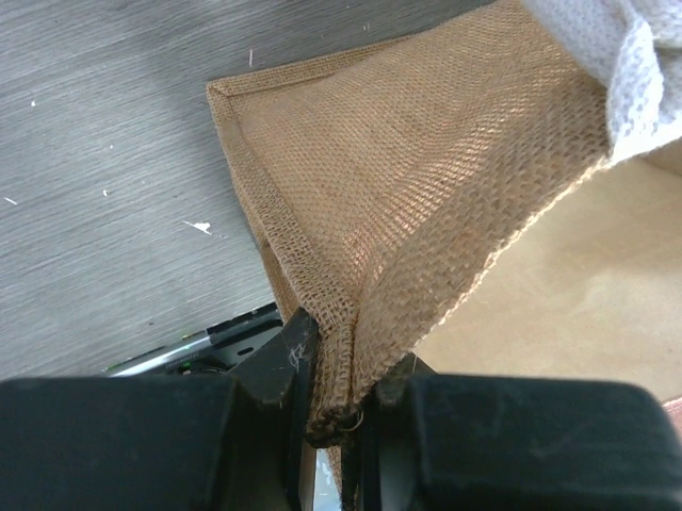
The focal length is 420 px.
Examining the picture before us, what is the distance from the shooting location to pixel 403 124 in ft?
0.587

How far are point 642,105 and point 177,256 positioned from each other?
1.037ft

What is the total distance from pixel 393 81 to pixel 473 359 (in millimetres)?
169

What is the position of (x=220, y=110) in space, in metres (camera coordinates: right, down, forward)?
(-0.075, -0.091, 0.256)

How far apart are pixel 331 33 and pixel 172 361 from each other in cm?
31.1

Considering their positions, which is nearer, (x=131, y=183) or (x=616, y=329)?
(x=616, y=329)

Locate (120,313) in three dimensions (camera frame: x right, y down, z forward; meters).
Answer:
(-0.185, 0.047, 0.347)

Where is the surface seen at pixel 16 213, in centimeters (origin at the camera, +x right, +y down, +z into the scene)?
(-21.8, -3.0, 27.7)

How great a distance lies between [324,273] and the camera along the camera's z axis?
129mm

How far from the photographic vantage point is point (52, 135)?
25.7 centimetres

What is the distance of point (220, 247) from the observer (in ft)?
1.112

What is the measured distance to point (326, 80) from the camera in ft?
0.814

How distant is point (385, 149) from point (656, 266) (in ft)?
0.722

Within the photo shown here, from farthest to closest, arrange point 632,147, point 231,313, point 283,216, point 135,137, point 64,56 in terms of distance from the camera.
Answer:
1. point 231,313
2. point 135,137
3. point 64,56
4. point 283,216
5. point 632,147

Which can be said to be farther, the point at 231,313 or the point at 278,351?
the point at 231,313

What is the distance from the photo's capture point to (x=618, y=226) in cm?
29.1

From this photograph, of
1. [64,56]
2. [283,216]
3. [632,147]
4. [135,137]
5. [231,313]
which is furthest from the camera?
[231,313]

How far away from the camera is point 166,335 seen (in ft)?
1.232

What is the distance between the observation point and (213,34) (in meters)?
0.252

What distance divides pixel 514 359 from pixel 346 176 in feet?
0.536

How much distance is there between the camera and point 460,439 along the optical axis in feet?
0.108

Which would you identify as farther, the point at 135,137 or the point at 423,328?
the point at 135,137

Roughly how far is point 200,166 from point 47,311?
173mm
